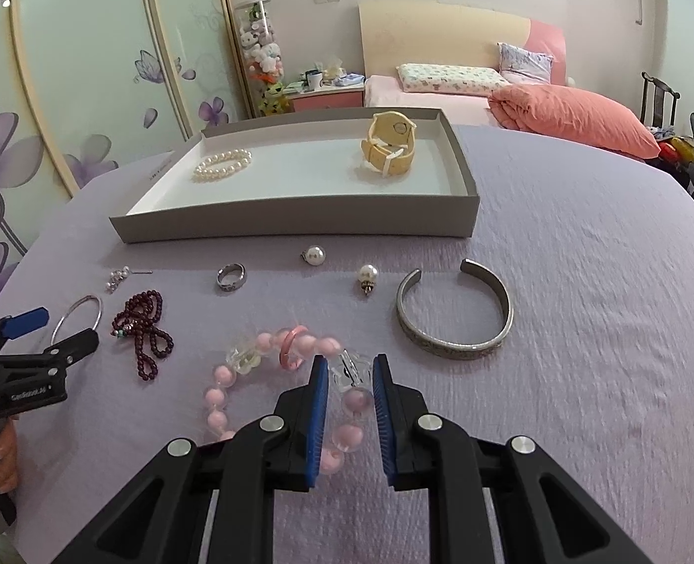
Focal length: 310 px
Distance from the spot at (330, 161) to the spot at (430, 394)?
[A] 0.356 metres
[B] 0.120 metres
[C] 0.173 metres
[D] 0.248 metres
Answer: D
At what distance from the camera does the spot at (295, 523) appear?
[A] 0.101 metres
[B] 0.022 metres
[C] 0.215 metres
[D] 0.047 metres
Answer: A
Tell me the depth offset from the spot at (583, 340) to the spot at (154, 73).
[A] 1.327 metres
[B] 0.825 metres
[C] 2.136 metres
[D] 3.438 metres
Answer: B
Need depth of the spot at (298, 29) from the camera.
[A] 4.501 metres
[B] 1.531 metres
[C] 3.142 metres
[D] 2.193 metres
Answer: B
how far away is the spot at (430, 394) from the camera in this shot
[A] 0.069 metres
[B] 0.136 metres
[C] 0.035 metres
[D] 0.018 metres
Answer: B
